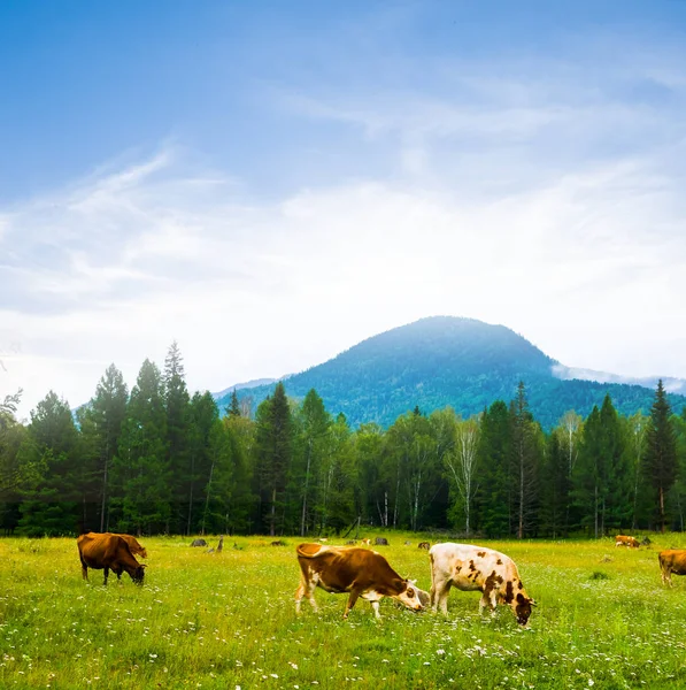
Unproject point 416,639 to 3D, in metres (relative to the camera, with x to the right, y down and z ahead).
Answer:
(1.59, 6.36, 12.34)

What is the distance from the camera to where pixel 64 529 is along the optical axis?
5428 cm

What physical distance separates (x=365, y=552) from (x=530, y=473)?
60.1m

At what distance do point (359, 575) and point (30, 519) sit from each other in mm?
48941

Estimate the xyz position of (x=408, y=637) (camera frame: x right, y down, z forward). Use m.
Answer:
(1.42, 6.32, 12.36)

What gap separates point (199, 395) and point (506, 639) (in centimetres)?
5807

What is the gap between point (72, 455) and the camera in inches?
2200

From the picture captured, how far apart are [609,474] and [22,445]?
64924mm

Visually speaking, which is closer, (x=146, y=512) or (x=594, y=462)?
(x=146, y=512)

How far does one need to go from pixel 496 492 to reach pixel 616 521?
1558cm

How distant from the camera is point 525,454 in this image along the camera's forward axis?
70938 millimetres

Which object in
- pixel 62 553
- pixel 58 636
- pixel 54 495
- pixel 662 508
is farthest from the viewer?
pixel 662 508

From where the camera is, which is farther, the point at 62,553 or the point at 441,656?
the point at 62,553

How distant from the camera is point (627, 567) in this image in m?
33.6

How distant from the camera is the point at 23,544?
101 feet

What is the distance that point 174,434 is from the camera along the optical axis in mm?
59375

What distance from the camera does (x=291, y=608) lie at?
50.5 ft

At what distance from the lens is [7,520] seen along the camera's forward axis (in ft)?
184

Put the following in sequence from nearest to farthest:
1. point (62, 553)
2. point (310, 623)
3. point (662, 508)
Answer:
1. point (310, 623)
2. point (62, 553)
3. point (662, 508)

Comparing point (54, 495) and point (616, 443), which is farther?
point (616, 443)

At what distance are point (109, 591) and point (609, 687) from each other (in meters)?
13.1

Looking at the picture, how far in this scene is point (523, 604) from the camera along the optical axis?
15.2 metres

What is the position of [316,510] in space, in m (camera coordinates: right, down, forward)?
(-3.27, 20.41, 70.75)
